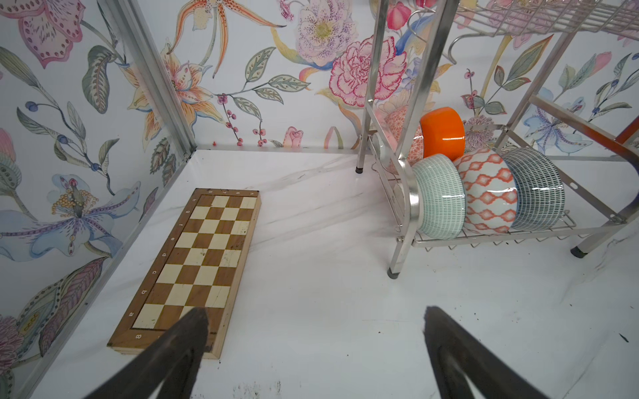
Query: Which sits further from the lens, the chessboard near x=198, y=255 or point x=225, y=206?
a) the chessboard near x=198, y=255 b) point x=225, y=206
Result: b) point x=225, y=206
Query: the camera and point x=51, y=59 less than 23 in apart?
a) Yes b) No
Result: a) Yes
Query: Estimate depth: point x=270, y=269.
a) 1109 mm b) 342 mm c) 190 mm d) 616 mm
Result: b) 342 mm
